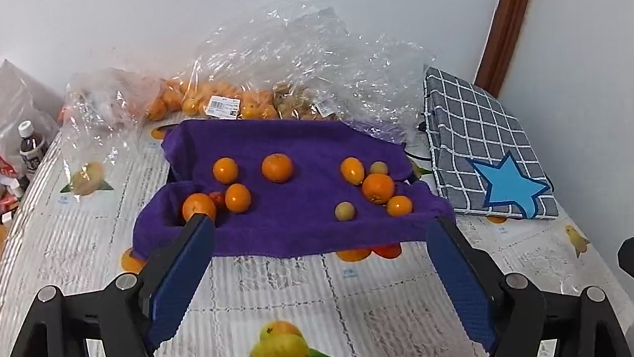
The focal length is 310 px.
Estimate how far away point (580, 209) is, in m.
0.480
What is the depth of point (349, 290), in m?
0.304
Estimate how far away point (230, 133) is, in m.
0.460
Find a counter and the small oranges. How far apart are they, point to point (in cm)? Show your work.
Counter: pixel (366, 314), depth ≈ 28.1 cm
Small oranges: pixel (277, 168), depth ≈ 40.6 cm
Offset in the image plane ≈ 17.6 cm
Depth offset = 40.6 - 28.1 = 12.5 cm
Total distance = sqrt(offset in the image plane^2 + depth offset^2) = sqrt(17.6^2 + 12.5^2) = 21.6 cm
